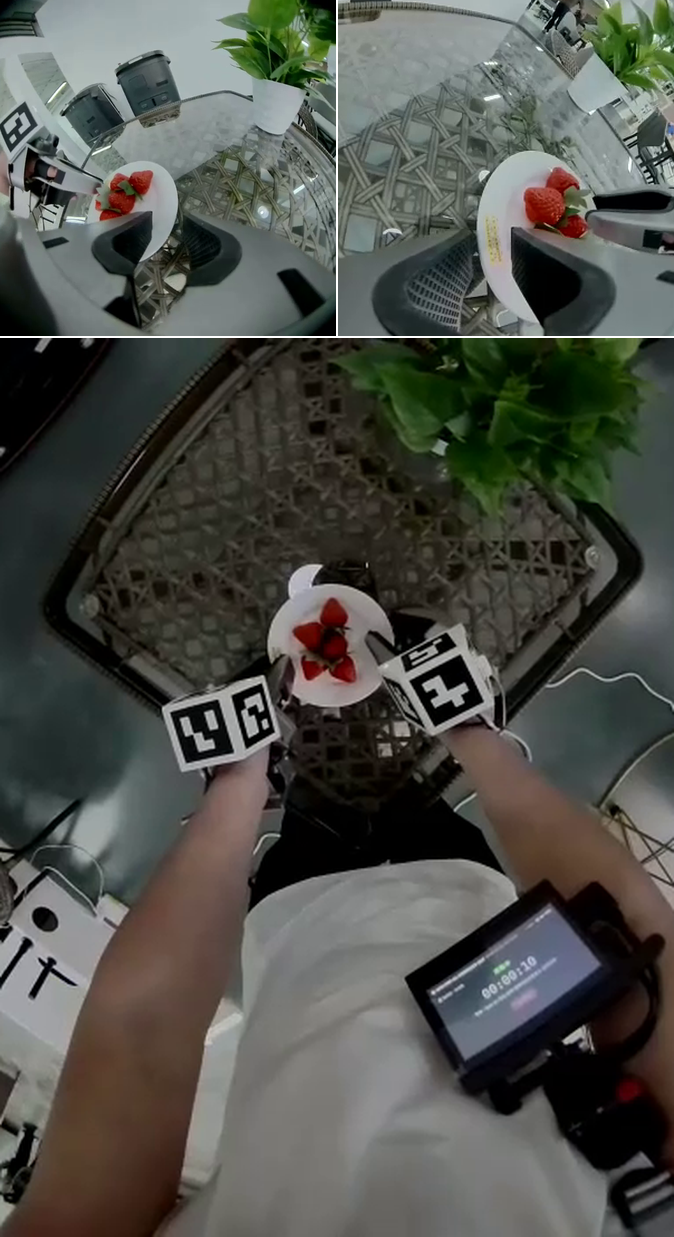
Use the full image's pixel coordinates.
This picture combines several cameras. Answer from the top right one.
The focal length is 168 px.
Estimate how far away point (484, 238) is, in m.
0.100
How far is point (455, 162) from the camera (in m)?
0.147
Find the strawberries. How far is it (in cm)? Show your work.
Pixel: (552, 201)
Opposite edges: (544, 186), (544, 223)
Apparent size = 223 - 186 = 37 px
Actual size ~ 2.8 cm
Distance = focal length * actual size / apparent size = 168 * 2.8 / 37 = 12.7 cm
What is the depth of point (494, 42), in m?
0.302
